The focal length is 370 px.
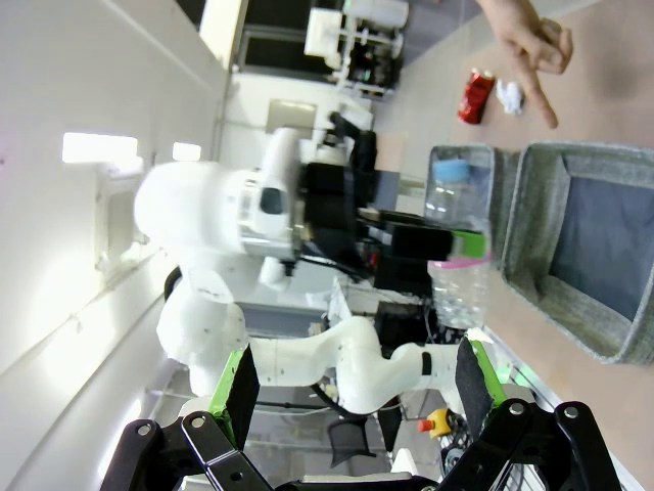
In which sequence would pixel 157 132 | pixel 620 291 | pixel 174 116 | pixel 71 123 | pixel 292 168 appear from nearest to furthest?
pixel 292 168
pixel 620 291
pixel 71 123
pixel 157 132
pixel 174 116

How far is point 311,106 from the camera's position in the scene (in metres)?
5.083

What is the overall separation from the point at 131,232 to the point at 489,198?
115.93 inches

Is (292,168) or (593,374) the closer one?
(292,168)

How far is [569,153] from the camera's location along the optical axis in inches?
17.48

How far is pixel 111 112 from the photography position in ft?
7.324

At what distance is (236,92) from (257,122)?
539 mm

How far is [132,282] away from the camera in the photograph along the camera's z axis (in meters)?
2.931

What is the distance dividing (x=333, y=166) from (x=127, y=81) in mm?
2804

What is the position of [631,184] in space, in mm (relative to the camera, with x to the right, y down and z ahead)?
(376, -89, 344)

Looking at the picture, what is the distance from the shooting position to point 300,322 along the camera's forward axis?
4.913 metres

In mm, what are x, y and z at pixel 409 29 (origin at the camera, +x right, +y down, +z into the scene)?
(1080, -2903, 4100)

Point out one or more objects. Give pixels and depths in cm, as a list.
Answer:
- bottle (459, 293): 35.2 cm

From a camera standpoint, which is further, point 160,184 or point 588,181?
point 588,181

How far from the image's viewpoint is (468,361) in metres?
0.124

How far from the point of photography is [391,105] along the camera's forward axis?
470.3 cm

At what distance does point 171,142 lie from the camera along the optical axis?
11.283 feet

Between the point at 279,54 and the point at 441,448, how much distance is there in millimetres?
5231
